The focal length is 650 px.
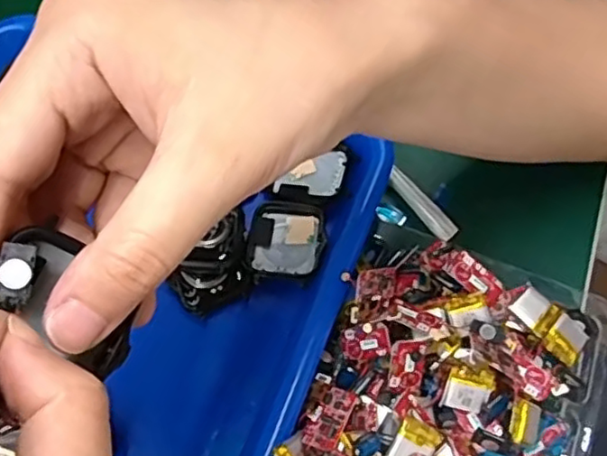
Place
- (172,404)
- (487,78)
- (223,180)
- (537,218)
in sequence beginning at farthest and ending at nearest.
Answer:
(537,218)
(172,404)
(487,78)
(223,180)

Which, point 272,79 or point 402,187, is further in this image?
point 402,187

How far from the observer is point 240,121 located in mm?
155

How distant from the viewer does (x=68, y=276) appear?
15.0 centimetres

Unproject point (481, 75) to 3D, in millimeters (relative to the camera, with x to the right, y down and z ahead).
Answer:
(61, -52, 227)

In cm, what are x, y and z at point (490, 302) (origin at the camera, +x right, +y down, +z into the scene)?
(9.0, 3.7, 31.8)

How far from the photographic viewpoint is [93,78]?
0.502 feet

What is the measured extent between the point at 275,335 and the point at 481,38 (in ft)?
0.54

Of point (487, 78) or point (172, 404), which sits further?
point (172, 404)

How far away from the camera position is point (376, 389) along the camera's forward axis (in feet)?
0.98

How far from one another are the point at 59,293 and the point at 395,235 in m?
0.22

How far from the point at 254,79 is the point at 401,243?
0.642ft

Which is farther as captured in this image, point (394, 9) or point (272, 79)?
point (394, 9)

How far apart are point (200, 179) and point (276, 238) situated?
182 millimetres

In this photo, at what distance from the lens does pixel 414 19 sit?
0.19m

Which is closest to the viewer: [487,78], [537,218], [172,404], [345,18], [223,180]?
[223,180]

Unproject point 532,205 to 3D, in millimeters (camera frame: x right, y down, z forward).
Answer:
(122, -12, 351)

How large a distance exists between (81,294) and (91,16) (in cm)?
6.5

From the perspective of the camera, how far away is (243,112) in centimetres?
15.5

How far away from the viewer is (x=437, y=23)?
0.645 ft

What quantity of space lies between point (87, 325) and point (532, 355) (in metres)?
0.23

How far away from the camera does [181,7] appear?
0.16 metres

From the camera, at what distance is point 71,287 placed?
150mm
